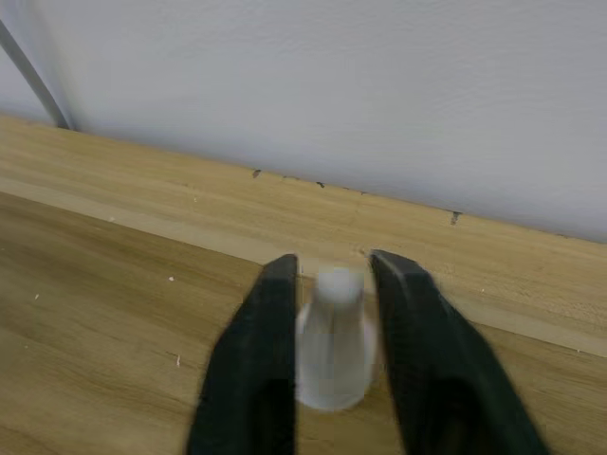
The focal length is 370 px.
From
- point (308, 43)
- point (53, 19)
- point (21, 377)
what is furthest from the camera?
point (53, 19)

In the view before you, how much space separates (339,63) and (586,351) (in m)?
0.14

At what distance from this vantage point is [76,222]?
164mm

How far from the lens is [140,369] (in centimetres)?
12.2

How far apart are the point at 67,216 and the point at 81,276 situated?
3.7 centimetres

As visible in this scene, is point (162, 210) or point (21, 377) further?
point (162, 210)

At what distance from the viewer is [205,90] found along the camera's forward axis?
180mm

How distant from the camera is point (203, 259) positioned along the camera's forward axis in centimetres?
14.9

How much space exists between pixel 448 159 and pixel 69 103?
0.711 ft

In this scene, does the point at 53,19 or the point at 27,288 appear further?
the point at 53,19

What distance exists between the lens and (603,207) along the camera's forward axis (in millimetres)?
155

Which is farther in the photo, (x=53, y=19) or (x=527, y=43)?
(x=53, y=19)

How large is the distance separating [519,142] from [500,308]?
67mm

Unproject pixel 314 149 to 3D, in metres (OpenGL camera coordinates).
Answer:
(0.005, 0.038, -0.184)

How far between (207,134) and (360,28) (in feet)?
0.33

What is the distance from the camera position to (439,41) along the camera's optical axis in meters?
0.13

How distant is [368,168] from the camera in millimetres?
181

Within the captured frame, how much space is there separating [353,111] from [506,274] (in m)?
0.09

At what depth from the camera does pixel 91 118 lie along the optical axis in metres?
0.22

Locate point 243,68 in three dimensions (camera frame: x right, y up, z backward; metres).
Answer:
(-0.027, 0.071, -0.165)

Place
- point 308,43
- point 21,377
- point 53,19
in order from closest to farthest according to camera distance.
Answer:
point 21,377 → point 308,43 → point 53,19

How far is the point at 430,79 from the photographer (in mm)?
142

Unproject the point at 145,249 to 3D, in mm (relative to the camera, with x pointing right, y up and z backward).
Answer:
(-65, -10, -153)
